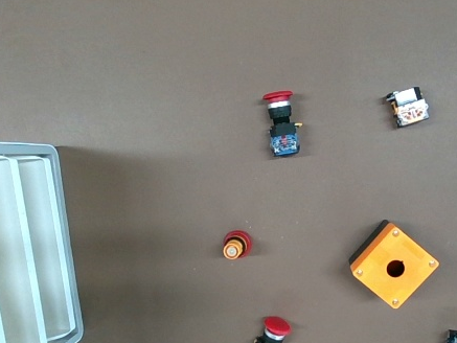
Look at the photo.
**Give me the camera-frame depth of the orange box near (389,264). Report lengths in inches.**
19.4 inches

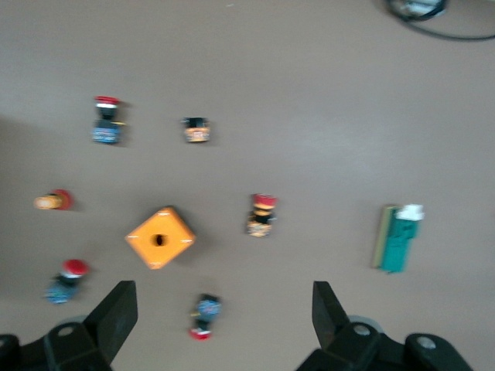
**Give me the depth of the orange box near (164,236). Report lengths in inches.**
19.7 inches

